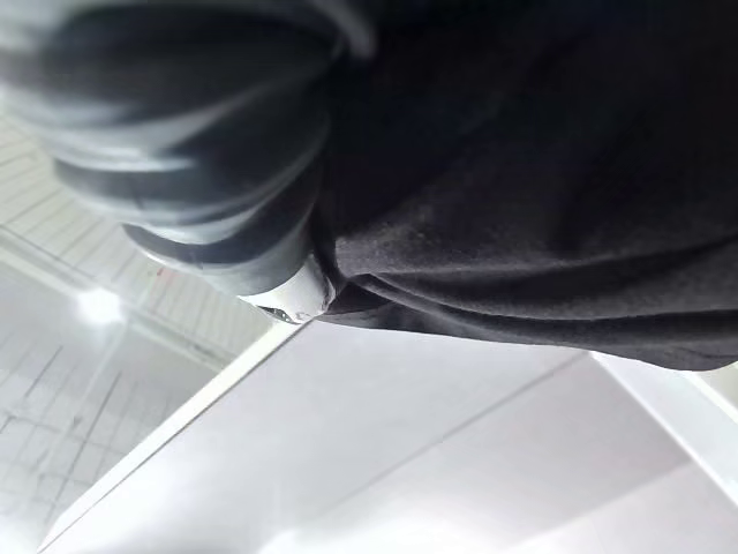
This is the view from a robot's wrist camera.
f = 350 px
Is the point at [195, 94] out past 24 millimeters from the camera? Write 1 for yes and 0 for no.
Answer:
1
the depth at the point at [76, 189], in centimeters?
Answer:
6.0
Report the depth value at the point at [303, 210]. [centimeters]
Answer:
6.9
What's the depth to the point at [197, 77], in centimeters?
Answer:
4.3
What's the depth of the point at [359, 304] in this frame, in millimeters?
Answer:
118
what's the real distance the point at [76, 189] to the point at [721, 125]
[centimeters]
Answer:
10.5
